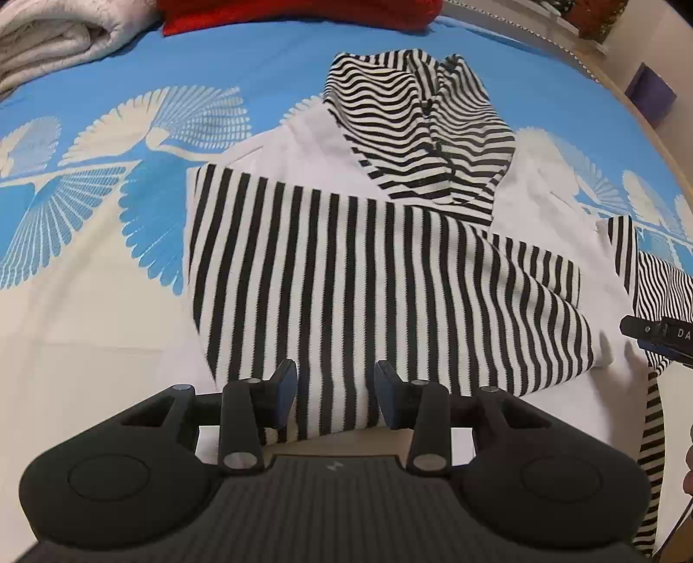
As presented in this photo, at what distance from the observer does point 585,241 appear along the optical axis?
30.9 cm

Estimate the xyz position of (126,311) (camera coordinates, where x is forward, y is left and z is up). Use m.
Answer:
(0.218, 0.170, -0.018)

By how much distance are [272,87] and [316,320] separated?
0.323 metres

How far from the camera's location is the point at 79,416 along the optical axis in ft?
0.577

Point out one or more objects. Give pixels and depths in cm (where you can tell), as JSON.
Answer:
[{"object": "blue sheet", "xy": [282, 56], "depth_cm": 39.8}, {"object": "cream blanket", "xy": [52, 39]}]

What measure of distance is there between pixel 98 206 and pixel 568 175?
1.982 ft

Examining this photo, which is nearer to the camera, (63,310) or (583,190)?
(63,310)

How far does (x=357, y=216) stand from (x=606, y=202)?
1.429ft

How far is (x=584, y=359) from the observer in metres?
0.228

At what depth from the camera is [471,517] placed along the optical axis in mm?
43

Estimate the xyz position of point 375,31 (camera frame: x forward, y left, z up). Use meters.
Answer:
(0.484, -0.073, 0.508)

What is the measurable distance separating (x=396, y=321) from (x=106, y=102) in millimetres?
503

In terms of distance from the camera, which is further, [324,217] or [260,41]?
[260,41]

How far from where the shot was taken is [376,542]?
0.040m

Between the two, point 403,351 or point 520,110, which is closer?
point 403,351

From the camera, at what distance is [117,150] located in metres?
0.285

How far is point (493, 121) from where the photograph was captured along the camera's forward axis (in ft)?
1.096

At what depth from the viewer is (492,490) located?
4.7 cm
